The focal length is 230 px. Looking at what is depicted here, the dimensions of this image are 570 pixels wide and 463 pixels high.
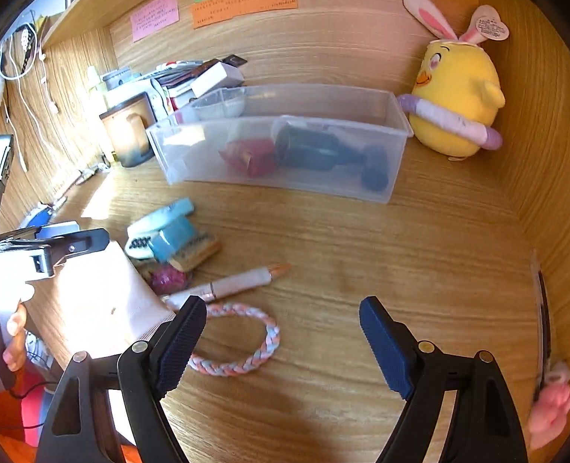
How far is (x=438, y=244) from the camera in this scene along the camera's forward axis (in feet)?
0.528

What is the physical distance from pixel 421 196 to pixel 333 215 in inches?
3.94

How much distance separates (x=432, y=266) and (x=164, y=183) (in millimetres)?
307

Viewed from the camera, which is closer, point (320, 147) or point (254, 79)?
point (320, 147)

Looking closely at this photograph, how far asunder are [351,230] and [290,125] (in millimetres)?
97

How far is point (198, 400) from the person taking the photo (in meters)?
0.099

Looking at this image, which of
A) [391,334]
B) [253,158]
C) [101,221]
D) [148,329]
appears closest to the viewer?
[391,334]

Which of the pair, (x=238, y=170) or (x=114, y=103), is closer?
(x=238, y=170)

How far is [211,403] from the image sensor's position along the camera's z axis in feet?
0.322

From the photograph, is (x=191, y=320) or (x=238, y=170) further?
(x=238, y=170)

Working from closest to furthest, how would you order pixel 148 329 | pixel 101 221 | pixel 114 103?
pixel 148 329
pixel 101 221
pixel 114 103

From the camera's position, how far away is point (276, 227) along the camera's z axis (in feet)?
0.625

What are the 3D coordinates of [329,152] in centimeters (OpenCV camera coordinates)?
(3.6, -6.4, 17.9)

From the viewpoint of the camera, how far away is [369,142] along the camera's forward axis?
159 mm

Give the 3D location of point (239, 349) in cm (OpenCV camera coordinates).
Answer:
(-2.7, 7.0, 12.2)

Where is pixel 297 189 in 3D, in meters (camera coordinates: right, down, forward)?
(0.013, -0.041, 0.221)

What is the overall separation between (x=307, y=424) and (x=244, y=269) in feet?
0.369

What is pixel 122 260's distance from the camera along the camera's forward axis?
153mm

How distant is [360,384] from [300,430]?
41mm

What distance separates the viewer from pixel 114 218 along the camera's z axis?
0.760 feet

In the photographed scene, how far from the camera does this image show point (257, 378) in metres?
0.109

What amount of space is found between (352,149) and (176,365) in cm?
17.9

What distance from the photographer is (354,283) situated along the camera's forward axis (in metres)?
0.147
